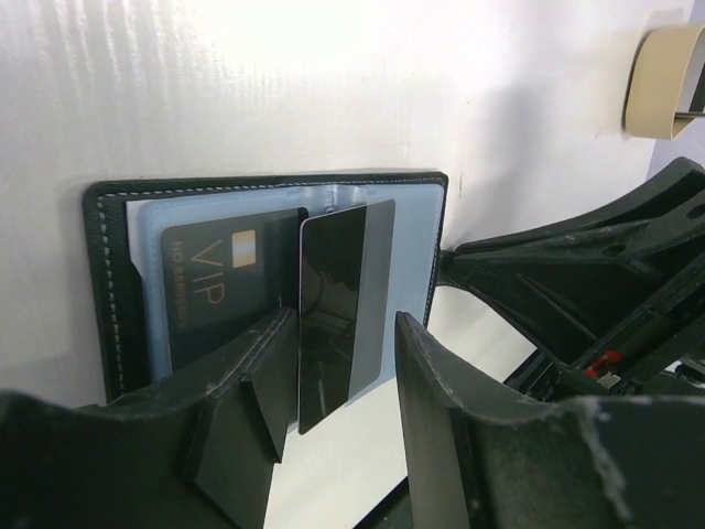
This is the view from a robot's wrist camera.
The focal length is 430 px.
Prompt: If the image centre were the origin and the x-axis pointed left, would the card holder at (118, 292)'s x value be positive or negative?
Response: Positive.

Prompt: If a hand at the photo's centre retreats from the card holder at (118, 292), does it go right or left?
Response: Right.

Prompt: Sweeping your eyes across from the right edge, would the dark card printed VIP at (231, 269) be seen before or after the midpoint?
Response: After.

